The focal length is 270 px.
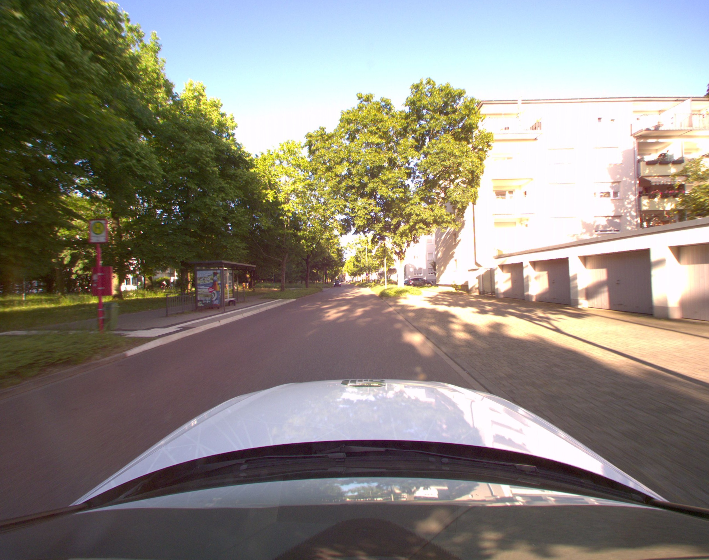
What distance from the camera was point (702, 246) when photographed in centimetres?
657

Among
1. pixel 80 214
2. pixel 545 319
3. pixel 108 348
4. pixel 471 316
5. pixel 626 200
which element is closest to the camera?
pixel 108 348

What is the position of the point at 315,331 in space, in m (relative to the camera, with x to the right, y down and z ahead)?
(-1.28, 1.52, 7.68)

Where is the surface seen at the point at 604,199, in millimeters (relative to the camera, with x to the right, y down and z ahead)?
(19688, -6242, 21297)

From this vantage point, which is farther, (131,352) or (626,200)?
(626,200)

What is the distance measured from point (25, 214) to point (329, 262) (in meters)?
54.1

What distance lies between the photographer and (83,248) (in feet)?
41.6

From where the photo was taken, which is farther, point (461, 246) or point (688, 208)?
point (461, 246)

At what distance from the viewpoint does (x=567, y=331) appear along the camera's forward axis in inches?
251

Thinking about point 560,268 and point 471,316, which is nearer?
point 471,316

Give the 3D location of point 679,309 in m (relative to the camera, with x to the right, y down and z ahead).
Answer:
(8.52, 0.81, 7.06)

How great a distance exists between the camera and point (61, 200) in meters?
9.13

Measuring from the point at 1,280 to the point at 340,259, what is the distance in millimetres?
56910

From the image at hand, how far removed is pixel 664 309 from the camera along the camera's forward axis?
7.17 meters

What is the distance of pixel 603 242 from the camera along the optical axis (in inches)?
349

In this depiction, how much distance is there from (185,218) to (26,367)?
1543 centimetres

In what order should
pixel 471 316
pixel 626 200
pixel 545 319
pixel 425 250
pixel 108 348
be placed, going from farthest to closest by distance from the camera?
pixel 425 250, pixel 626 200, pixel 471 316, pixel 545 319, pixel 108 348

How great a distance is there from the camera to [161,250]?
15593mm

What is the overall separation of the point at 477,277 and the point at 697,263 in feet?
43.9

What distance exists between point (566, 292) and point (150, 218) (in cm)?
2294

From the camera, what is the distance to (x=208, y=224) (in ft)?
55.8

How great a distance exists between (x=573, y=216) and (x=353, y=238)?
50810 mm

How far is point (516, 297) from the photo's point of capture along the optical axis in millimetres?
14391
